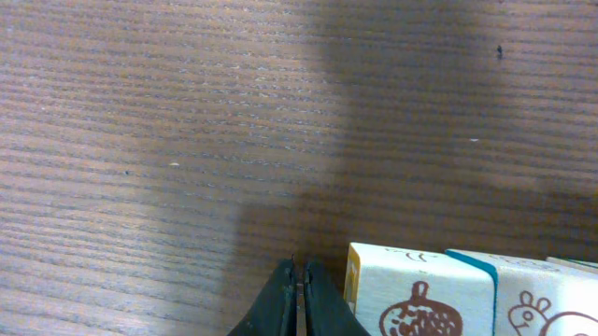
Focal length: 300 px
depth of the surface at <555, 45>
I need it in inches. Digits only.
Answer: 4.0
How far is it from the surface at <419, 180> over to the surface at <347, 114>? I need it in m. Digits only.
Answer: 0.033
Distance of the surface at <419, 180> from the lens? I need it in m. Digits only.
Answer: 0.101
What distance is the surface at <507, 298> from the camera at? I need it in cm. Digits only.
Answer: 7.3
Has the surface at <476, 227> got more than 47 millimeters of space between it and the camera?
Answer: yes
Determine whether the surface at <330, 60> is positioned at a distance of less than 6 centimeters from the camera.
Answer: no
